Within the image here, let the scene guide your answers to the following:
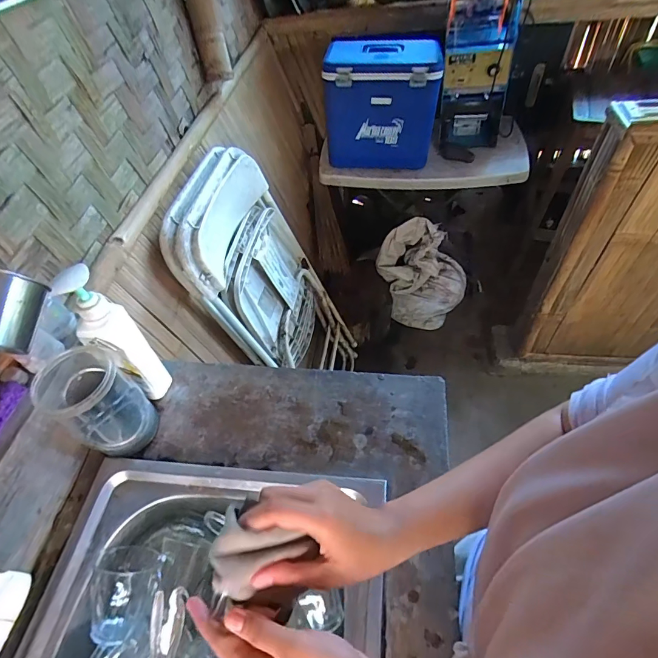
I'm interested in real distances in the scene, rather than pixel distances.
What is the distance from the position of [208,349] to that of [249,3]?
52.69 inches

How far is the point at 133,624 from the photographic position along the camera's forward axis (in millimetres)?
491

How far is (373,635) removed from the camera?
17.03 inches

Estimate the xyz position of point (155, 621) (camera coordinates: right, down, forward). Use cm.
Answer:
(-17.9, 30.0, 41.6)

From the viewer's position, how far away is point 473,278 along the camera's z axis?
1859mm

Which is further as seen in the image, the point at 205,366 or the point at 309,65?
the point at 309,65

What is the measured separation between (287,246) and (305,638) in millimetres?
1056

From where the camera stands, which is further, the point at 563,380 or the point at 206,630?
the point at 563,380

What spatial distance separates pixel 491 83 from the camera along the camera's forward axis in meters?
1.366

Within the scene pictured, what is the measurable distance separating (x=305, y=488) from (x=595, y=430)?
0.215 metres

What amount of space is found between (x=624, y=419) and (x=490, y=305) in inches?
70.13

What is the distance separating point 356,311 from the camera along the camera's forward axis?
5.162 feet

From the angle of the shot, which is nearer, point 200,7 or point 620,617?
point 620,617

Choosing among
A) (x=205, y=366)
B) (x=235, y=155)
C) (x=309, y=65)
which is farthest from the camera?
(x=309, y=65)

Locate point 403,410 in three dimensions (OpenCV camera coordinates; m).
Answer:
(0.109, 0.119, 0.589)

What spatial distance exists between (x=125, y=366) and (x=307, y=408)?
27.5cm

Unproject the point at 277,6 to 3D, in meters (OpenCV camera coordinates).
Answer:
(-0.200, -1.243, 1.561)

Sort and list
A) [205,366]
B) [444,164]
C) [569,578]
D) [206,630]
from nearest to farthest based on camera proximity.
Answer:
[569,578] < [206,630] < [205,366] < [444,164]

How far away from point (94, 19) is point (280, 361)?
818 mm

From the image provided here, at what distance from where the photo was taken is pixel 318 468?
0.550 m

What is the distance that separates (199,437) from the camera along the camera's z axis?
0.598 meters

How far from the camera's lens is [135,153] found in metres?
0.844

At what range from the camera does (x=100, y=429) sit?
53.6 centimetres
